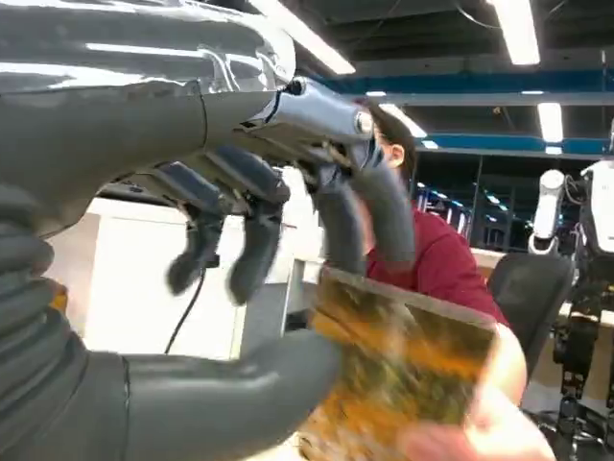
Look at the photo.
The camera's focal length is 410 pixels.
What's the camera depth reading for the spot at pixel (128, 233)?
38.1 cm
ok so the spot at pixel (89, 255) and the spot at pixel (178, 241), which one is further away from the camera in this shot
the spot at pixel (178, 241)
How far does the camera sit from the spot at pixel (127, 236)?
38.1 cm
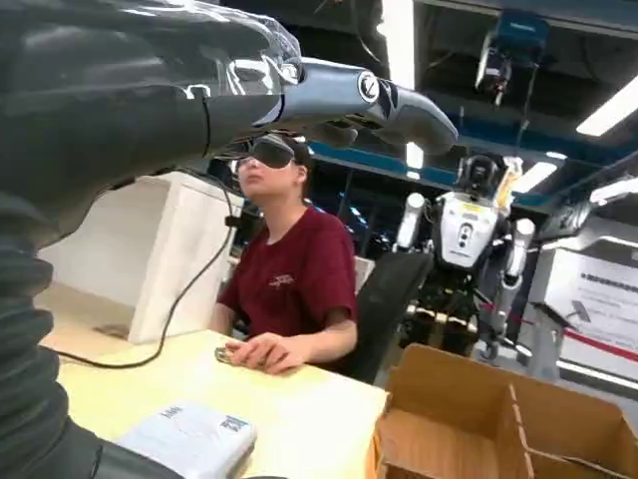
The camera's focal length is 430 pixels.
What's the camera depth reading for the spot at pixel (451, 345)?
216.4 cm
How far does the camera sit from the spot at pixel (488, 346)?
221.5 cm
